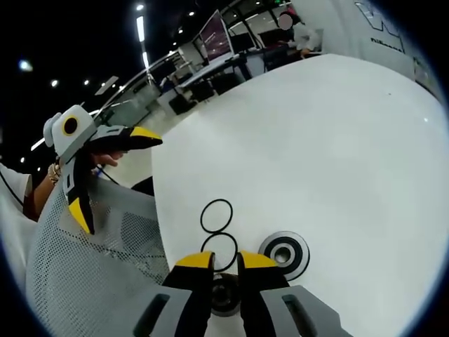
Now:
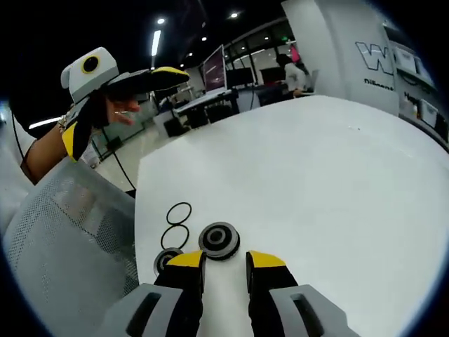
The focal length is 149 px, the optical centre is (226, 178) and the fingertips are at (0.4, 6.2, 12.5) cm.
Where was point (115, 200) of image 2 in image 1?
[131, 205]
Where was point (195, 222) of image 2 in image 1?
[242, 227]
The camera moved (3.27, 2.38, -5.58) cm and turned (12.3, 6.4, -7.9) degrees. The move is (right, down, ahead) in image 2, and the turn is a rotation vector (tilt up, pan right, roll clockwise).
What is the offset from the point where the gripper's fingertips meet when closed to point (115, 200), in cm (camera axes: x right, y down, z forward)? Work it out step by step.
In image 1: (131, 205)
Lens distortion: too large to triangulate
Estimated depth ≈ 24.8 cm
Right of the camera ≈ -23.5 cm
Down from the camera ≈ 4.6 cm
Offset = (right, down, depth) − fingertips = (-23.5, 4.6, 24.8) − (0.4, 6.2, 12.5) = (-23.9, -1.6, 12.3) cm
Would closing now pinch that exact spot? no
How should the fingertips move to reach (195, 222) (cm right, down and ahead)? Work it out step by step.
In image 1: (242, 227)
Lens distortion: small
Without the rotation = (242, 227) rotated by (-12.3, -6.4, 7.9) degrees = (216, 266)
Shift in y = 266 − 222 = 44 px
Pixels from centre = 266 − 178 = 88 px
Depth = (focal length × move down − pixels from centre × move ahead) / shift = (149 × 2.38 − 88 × (-5.58)) / 44 = (354.62 − (-491.04)) / 44 = 845.66 / 44 = 19.2 cm
Right of the camera ≈ -4.2 cm
Down from the camera ≈ 5.9 cm
Offset = (right, down, depth) − fingertips = (-4.2, 5.9, 19.2) − (0.4, 6.2, 12.5) = (-4.6, -0.3, 6.7) cm
Would closing now pinch that exact spot? no
